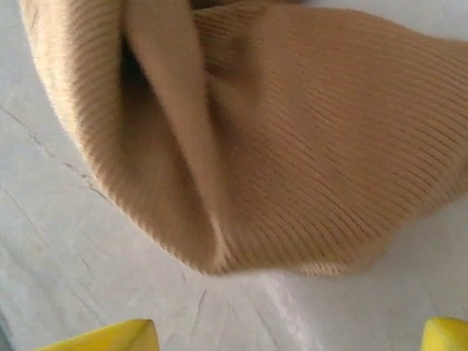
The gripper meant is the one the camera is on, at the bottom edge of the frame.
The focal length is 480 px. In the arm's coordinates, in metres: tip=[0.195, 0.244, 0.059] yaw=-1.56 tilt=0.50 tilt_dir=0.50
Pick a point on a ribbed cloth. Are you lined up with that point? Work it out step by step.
Ribbed cloth: pixel (266, 130)
Going straight down, the gripper lands at: (329, 280)
Error right in the image ~ -0.006 m
Error up in the image ~ 0.042 m
Image right, in the arm's axes = (cos(yaw), sin(yaw)) = (cos(-1.56), sin(-1.56)) = (0.011, -1.000)
Image up, in the arm's axes = (-sin(yaw), cos(yaw)) = (1.000, 0.011)
Move = error right * image right + error up * image up = -0.006 * (0.011, -1.000) + 0.042 * (1.000, 0.011) = (0.042, 0.006) m
New position = tip + move = (0.195, 0.244) + (0.042, 0.006) = (0.237, 0.250) m
Length of the move = sqrt(0.042**2 + 0.006**2) = 0.042 m
Lined up (within 0.02 m)? 0.042 >= 0.02, so no
